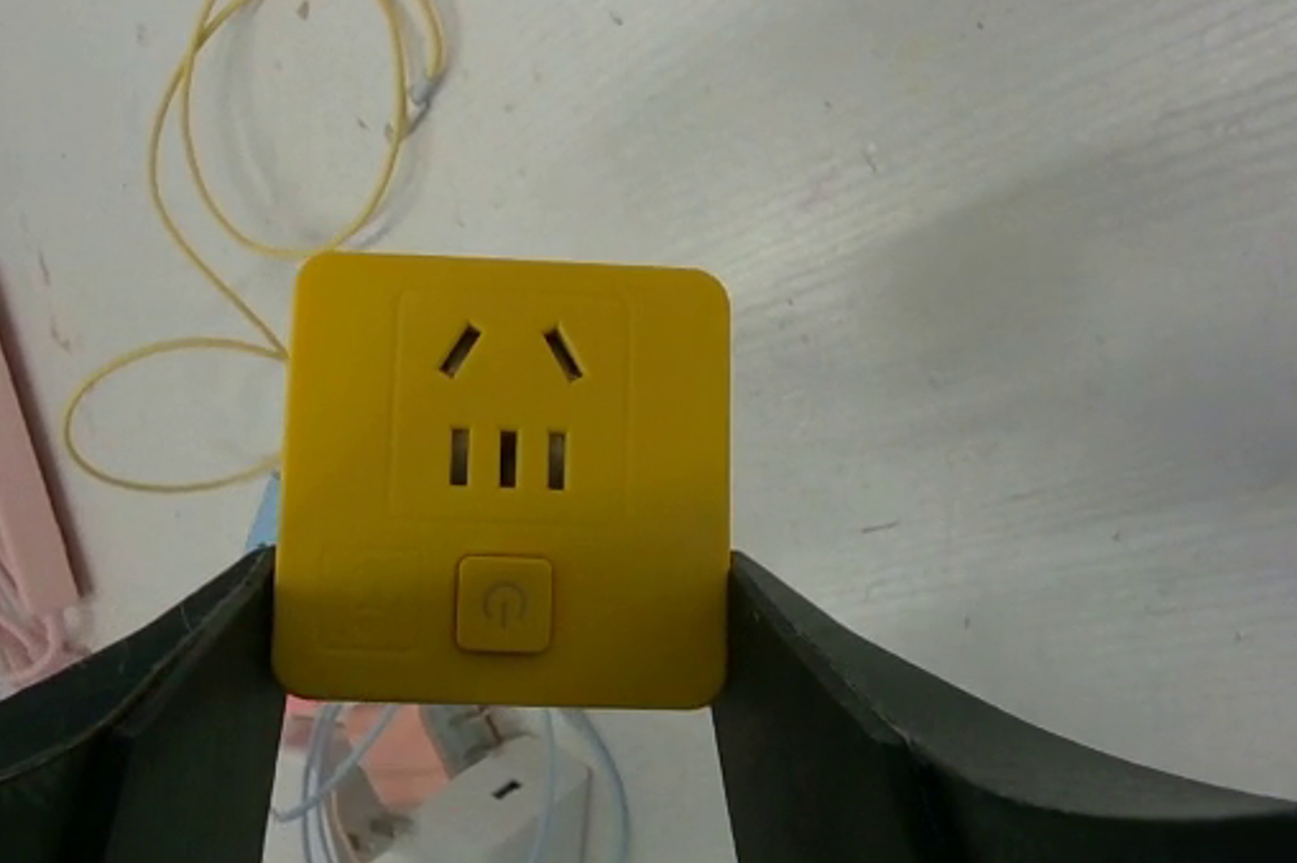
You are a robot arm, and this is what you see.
- With x increasing rightward in the image, would sorting the list [the yellow plug located at <504, 458>, the pink power strip located at <16, 488>] by ascending x leave it unchanged?
- no
- An arm moving in from the image's left side grabs the first object it reaches horizontally. Which is it, the yellow plug located at <504, 458> or the pink power strip located at <16, 488>?
- the pink power strip
